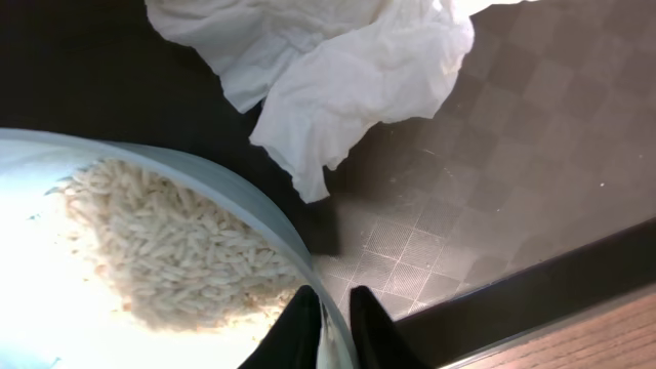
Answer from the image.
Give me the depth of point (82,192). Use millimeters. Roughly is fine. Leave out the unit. 98
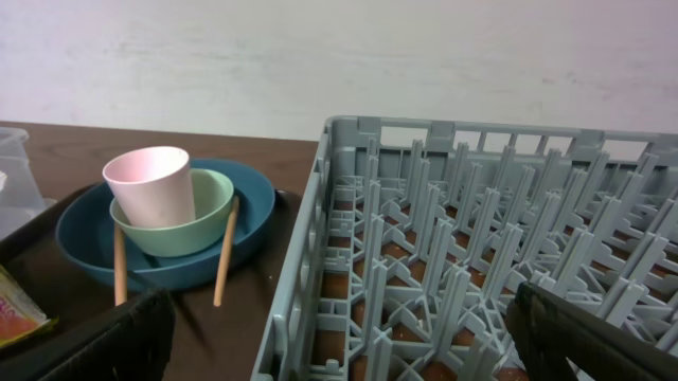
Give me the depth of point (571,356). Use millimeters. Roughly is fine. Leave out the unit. 73
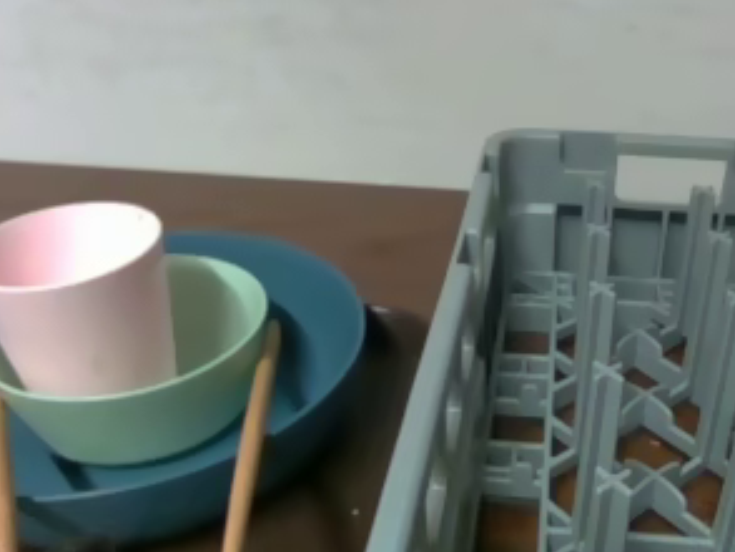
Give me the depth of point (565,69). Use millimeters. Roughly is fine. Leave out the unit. 566
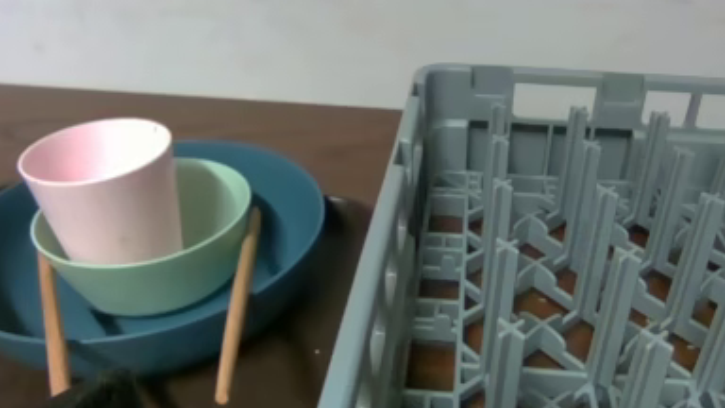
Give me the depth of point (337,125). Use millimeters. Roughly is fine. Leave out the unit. 590
